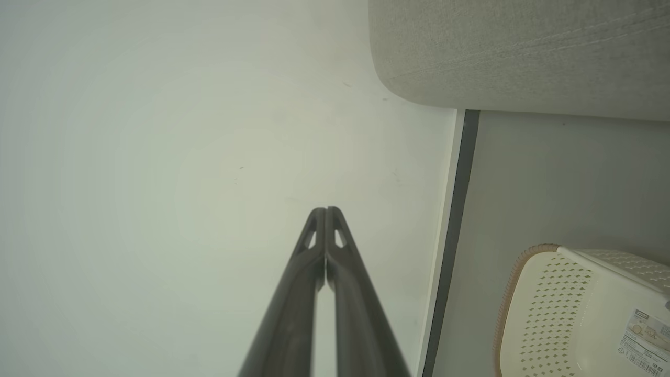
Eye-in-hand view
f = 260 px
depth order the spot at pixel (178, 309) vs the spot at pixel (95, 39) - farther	the spot at pixel (178, 309)
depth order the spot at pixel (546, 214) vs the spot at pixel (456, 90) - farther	the spot at pixel (546, 214)
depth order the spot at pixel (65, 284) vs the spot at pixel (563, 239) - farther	the spot at pixel (65, 284)
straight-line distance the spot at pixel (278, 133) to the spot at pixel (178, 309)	53 centimeters
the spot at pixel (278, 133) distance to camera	57 centimeters
